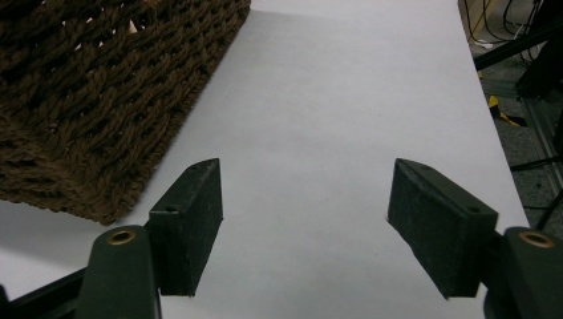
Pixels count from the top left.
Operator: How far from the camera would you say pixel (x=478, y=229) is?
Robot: 6.7 cm
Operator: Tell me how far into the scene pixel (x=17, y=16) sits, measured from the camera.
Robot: 9.8 cm
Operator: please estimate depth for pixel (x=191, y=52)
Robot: 21.4 cm
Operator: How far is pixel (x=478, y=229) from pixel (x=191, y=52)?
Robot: 20.8 cm
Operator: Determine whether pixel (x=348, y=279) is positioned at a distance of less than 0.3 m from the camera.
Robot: yes
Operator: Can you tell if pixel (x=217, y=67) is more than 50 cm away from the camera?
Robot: no
